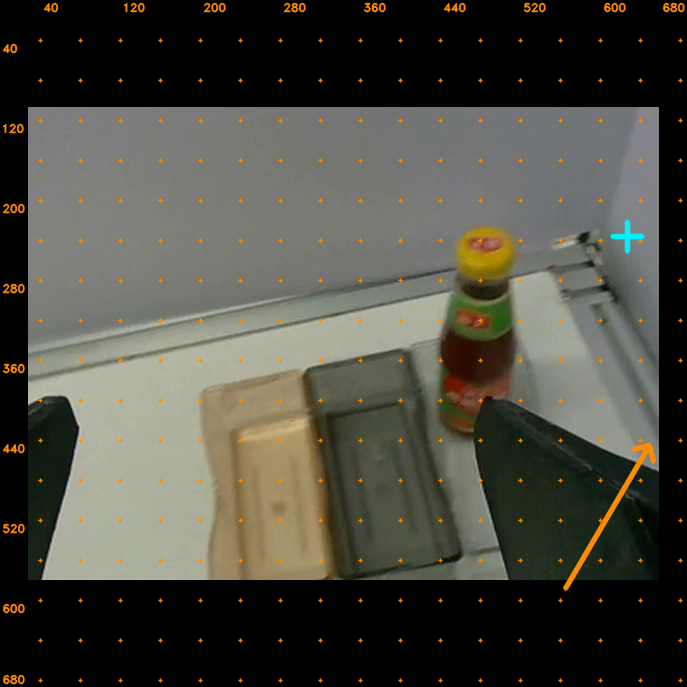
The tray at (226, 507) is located 38 centimeters from the end effector's fingertips.
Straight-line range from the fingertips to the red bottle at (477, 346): 30 centimeters.
